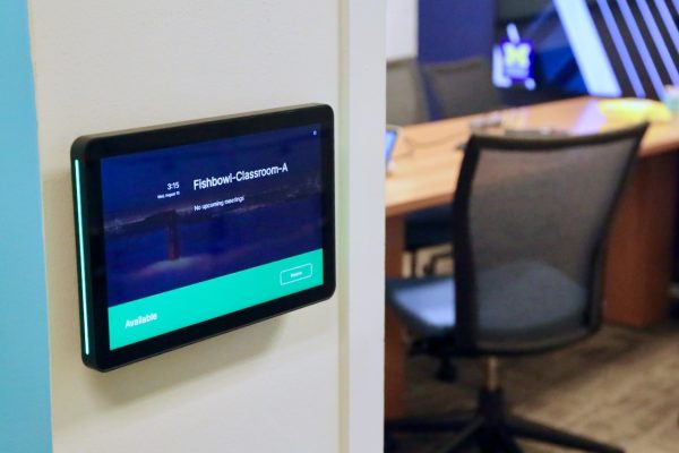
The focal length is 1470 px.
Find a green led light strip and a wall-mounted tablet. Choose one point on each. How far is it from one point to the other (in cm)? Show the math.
Green led light strip: at (82, 257), depth ≈ 106.3 cm
Wall-mounted tablet: at (200, 229), depth ≈ 110.3 cm
Difference in the image plane ≈ 8.5 cm
Depth difference = 110.3 − 106.3 = 4.0 cm
Straight-line distance = √(difference in the image plane² + depth difference²) = √(8.5² + 4.0²) = 9.4 cm
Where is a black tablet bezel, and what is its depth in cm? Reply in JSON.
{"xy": [96, 238], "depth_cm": 105.9}
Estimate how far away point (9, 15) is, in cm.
101.2
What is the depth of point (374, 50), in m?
1.217
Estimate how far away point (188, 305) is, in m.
1.110
